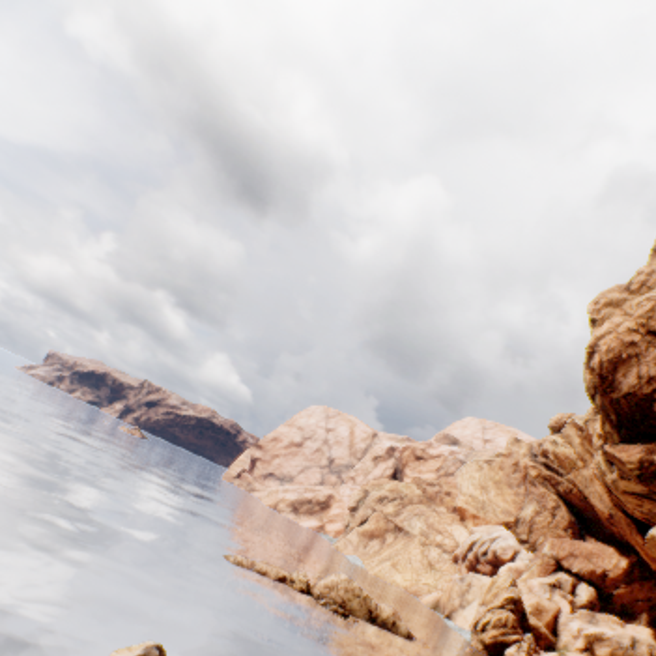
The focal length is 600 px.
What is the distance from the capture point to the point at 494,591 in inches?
2380

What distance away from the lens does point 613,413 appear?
40.4 m

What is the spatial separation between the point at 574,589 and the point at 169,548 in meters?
48.9

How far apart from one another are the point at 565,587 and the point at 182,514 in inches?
1726

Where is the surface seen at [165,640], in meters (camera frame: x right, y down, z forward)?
(-6.97, 13.42, 23.43)

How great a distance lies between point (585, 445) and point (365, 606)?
41.5m

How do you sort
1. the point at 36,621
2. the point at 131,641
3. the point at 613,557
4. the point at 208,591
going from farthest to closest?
the point at 613,557
the point at 208,591
the point at 131,641
the point at 36,621

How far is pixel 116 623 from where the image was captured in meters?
22.9

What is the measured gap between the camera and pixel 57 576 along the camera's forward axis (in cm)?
2539

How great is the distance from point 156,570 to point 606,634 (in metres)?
48.6

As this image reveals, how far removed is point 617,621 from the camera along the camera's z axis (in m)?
61.7

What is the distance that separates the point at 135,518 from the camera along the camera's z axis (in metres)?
45.8

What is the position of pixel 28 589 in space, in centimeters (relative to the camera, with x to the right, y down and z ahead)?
(-1219, 1073, 2253)

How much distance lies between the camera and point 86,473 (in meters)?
56.9

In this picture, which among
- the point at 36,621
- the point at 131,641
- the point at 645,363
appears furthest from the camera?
the point at 645,363

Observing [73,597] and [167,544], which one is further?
[167,544]

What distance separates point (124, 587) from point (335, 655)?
13141mm

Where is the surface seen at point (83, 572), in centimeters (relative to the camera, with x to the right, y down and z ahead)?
(-1205, 1214, 2741)

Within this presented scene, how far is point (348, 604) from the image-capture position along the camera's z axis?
46047 millimetres

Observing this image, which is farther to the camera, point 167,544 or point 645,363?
point 167,544

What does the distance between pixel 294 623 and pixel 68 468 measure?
30.7 m

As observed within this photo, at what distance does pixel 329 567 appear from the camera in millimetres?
68316
